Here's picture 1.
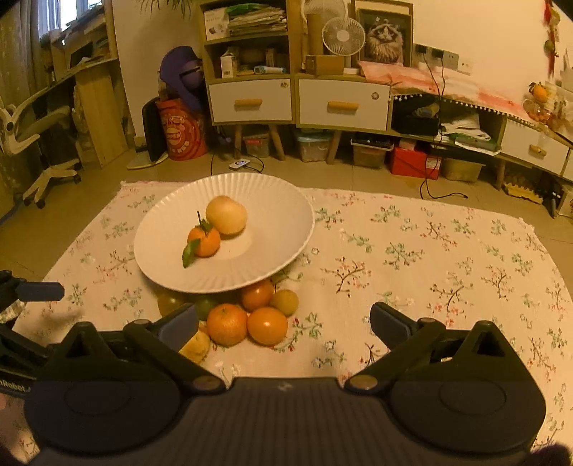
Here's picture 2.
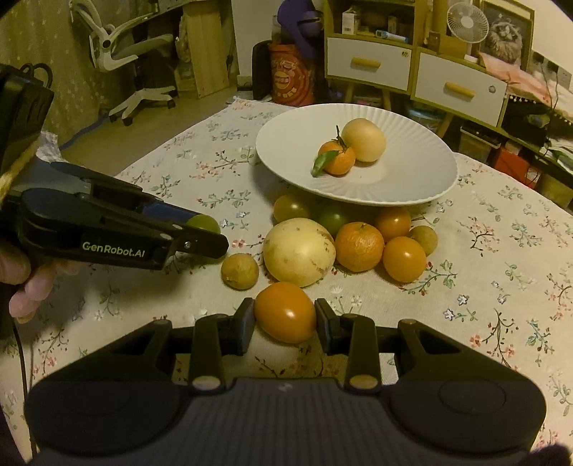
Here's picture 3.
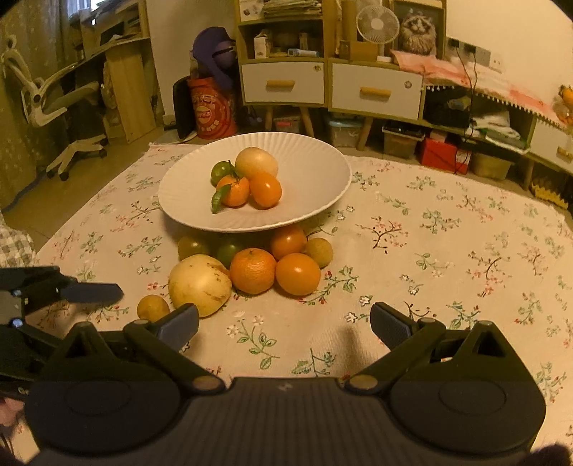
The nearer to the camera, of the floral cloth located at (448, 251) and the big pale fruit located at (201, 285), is the big pale fruit.
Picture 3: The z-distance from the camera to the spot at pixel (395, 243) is 9.5 inches.
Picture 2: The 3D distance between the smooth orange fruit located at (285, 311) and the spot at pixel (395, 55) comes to 43.3 inches.
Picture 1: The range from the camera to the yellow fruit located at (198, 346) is 8.0 inches.
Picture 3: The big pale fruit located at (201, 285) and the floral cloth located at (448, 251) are 9.0 inches apart.
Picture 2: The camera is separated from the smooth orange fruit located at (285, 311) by 5.1 inches.
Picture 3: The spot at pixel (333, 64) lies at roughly 34.2 inches from the camera.
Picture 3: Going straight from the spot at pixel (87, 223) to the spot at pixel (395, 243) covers 15.2 inches.
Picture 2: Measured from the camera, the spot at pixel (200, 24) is 47.2 inches away.
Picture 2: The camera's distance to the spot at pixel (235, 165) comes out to 11.8 inches.
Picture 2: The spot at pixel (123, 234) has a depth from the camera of 4.3 inches.
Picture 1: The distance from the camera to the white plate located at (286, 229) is 12.1 inches.
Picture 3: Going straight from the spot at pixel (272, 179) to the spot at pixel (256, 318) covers 5.8 inches.
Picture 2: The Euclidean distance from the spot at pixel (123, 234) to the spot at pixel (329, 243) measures 5.0 inches.
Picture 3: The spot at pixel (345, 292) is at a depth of 8.1 inches.
